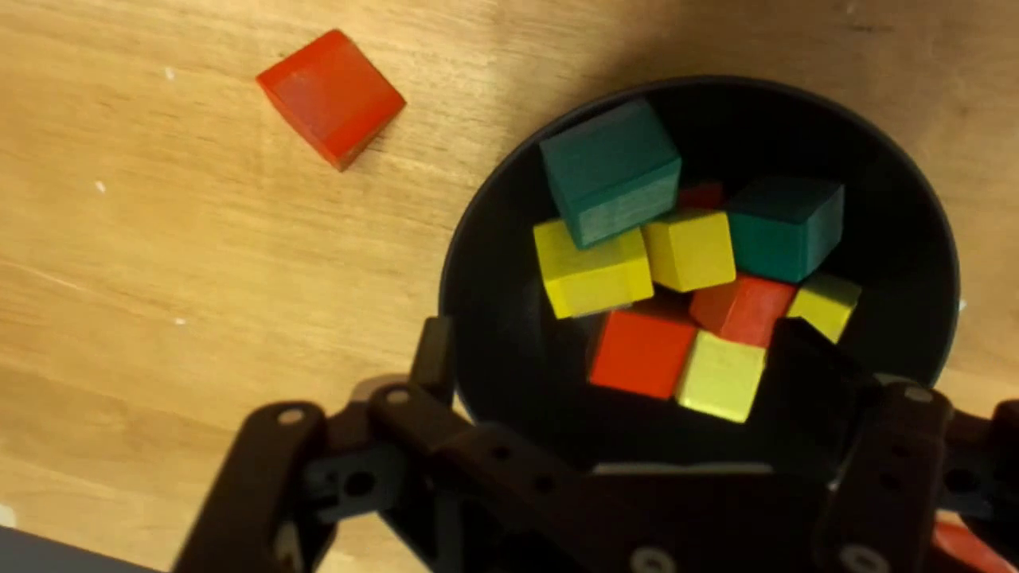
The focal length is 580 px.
Judging by the image, how wide do you think the pale yellow block located at (716, 391) is (inches)? Round it. Answer: 1 in
How far from the camera would you say the big green block located at (614, 161) is (inches)? Round it. Answer: 7 in
